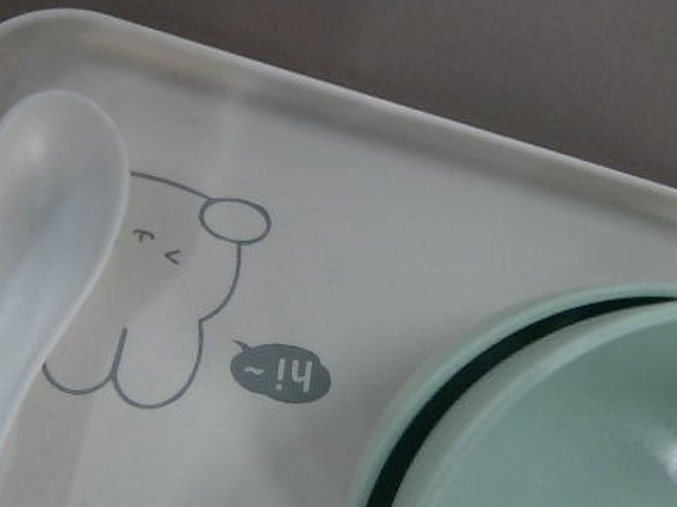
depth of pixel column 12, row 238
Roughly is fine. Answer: 20 cm
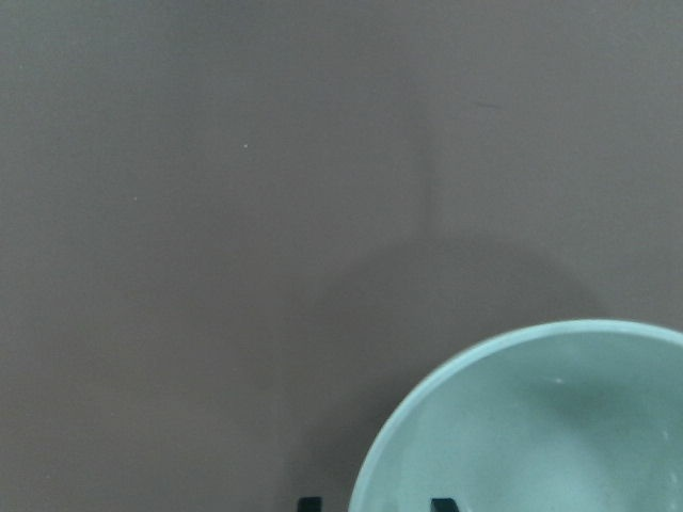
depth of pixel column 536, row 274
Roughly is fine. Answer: 19 cm
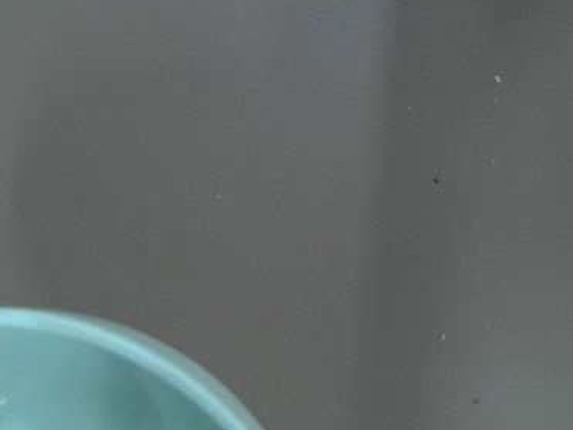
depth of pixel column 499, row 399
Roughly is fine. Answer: 27 cm
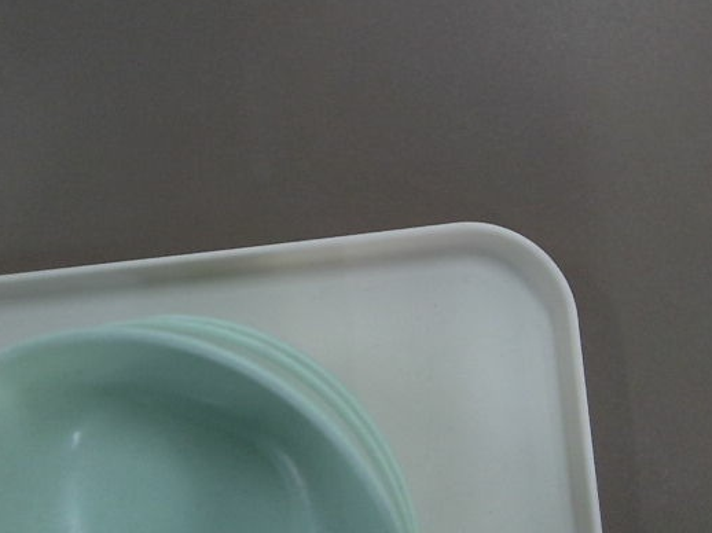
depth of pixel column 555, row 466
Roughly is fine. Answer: 22 cm
